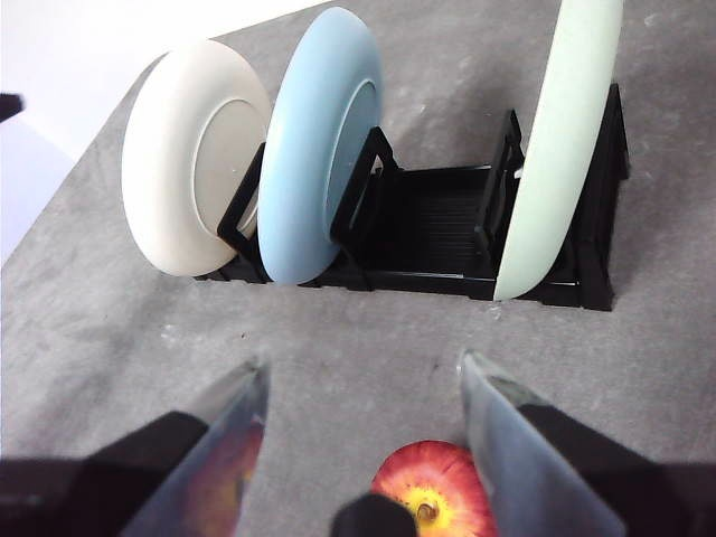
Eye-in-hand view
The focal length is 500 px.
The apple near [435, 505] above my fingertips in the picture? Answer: No.
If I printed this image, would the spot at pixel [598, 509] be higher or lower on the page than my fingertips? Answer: The spot at pixel [598, 509] is lower in the image.
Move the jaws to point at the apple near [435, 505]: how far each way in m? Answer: It needs 0.034 meters to the right and 0.126 meters down.
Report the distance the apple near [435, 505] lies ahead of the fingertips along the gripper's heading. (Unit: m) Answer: The apple near [435, 505]: 0.073 meters.
